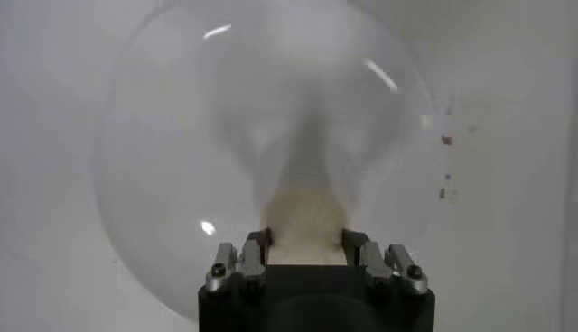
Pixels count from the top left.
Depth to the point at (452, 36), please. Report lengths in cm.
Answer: About 30.5 cm from the camera.
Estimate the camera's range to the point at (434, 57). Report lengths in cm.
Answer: Roughly 30.4 cm from the viewpoint.
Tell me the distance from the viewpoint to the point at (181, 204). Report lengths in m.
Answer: 0.272 m.
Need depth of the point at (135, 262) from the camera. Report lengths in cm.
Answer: It's about 25.6 cm away.
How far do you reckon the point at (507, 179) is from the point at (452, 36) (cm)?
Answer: The distance is about 16.4 cm.
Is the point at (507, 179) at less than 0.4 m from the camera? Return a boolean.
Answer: true
